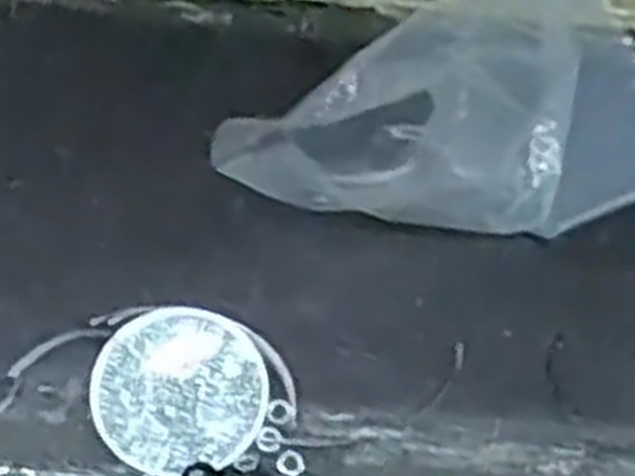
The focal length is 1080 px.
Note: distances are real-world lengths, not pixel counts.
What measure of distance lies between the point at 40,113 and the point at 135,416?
0.693 ft

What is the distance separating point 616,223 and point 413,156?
0.14 meters

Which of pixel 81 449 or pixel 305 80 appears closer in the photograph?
pixel 81 449

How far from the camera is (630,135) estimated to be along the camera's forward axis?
0.71 meters

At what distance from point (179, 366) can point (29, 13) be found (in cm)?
26.8

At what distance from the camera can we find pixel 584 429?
2.078 ft

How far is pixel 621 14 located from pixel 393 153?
0.21 meters

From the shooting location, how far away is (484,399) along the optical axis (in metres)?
0.64

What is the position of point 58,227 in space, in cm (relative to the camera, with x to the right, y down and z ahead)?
(-16.0, -0.6, 66.7)

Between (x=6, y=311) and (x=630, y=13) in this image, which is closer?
(x=6, y=311)

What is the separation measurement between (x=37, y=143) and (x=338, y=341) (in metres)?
0.23

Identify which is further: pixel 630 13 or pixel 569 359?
pixel 630 13

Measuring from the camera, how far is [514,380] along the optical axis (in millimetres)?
648

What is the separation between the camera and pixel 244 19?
2.416 feet

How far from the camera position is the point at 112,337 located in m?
0.63

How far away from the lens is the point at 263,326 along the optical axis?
65.0cm

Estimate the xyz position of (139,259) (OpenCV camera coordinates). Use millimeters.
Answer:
(-110, 13, 665)

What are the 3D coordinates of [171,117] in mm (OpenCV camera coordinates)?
(-94, -77, 699)

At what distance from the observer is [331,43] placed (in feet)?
2.42

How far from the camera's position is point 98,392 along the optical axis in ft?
2.03

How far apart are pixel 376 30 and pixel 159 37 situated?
147mm
